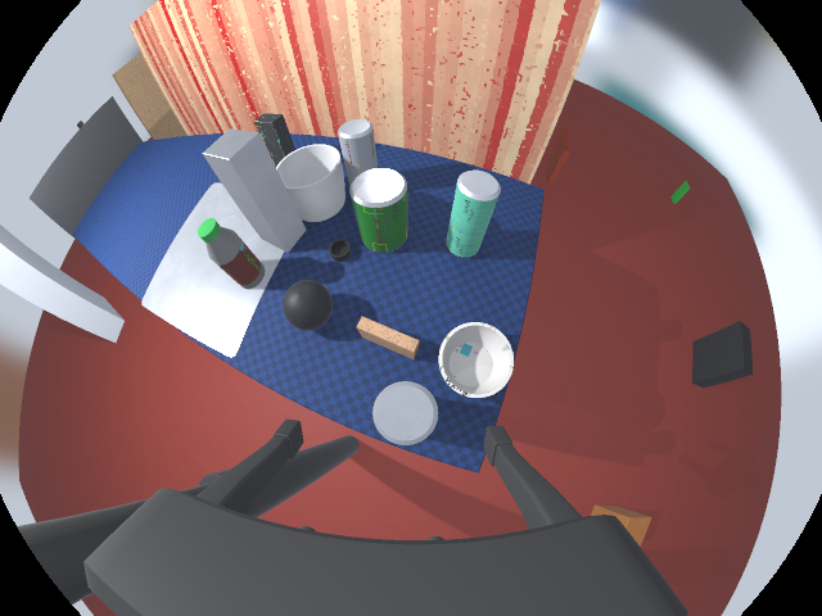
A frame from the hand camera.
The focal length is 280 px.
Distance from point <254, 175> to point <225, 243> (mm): 97 millimetres
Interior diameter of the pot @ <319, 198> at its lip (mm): 101 millimetres
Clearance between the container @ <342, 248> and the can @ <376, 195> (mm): 21 millimetres
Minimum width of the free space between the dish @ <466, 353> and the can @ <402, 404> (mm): 31 millimetres
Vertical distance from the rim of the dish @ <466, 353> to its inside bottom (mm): 35 millimetres
